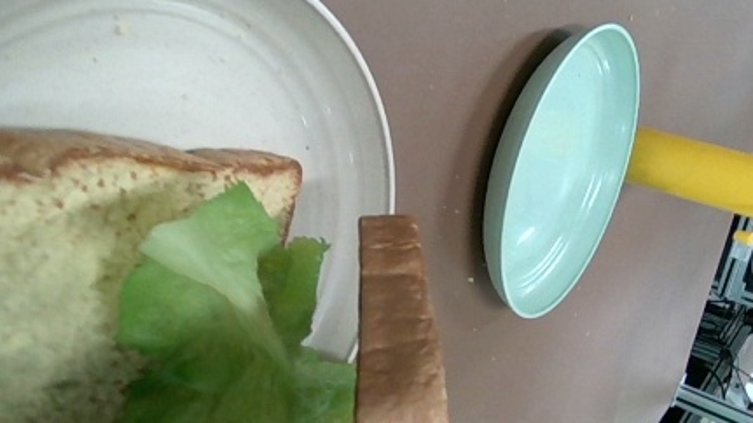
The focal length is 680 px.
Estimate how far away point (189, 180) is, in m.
0.195
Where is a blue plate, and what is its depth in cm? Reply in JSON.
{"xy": [559, 165], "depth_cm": 47.4}
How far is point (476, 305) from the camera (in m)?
0.459
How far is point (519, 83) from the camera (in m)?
0.398
